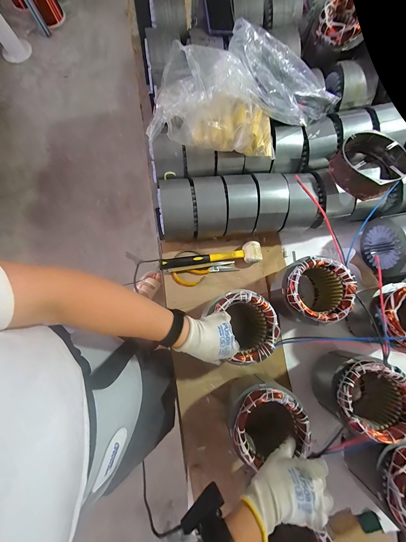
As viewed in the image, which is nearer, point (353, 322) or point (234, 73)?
point (234, 73)

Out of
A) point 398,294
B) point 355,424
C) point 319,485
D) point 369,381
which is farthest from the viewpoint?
point 369,381

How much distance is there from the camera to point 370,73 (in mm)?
600

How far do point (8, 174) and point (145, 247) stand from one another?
3.580 feet

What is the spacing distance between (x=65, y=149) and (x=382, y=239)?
1.969 metres

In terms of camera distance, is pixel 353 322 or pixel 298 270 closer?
pixel 298 270

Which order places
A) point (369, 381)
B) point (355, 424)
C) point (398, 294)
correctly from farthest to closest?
point (369, 381)
point (398, 294)
point (355, 424)

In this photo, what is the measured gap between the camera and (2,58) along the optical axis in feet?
5.662

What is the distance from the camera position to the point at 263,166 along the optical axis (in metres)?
0.579

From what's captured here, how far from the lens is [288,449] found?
1.258 ft

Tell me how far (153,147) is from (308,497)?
2.377 feet

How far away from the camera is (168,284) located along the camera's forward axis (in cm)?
60.3

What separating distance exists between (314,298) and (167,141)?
1.836 feet

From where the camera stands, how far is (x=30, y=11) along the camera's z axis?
65.00 inches

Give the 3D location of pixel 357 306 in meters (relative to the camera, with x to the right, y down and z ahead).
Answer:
(0.392, 0.091, 0.550)

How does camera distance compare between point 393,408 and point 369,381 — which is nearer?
point 393,408

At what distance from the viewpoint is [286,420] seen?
489 mm

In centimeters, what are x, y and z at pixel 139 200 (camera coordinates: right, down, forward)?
(-46.0, -51.0, 155.4)

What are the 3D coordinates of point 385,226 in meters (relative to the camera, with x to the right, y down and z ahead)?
(0.460, -0.111, 0.544)

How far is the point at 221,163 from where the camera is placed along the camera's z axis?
1.830ft

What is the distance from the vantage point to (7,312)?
20.4 centimetres

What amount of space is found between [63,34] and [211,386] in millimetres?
2804

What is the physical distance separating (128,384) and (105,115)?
1.850 meters
